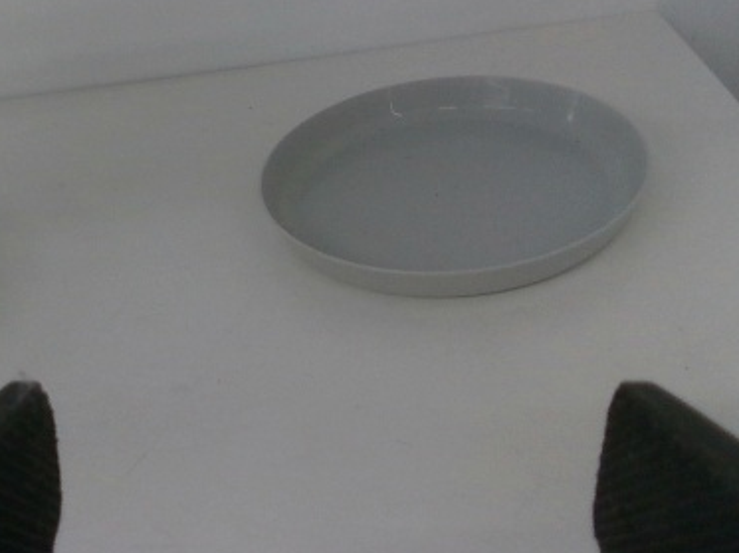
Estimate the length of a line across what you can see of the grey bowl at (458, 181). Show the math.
Physical size ≈ 17.7 cm
Edges: (260, 186), (642, 186)
Apparent size = 642 − 260 = 382 px
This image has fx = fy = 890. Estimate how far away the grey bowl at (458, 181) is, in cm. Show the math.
Distance = focal length × physical size ÷ apparent size = 890 × 17.7 ÷ 382 = 41.2 cm
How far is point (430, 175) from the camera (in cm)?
46.1
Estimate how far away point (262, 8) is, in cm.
60.5
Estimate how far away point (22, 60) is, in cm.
63.2
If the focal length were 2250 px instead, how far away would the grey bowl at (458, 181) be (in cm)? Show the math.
Distance = focal length × physical size ÷ apparent size = 2250 × 17.7 ÷ 382 = 104.3 cm
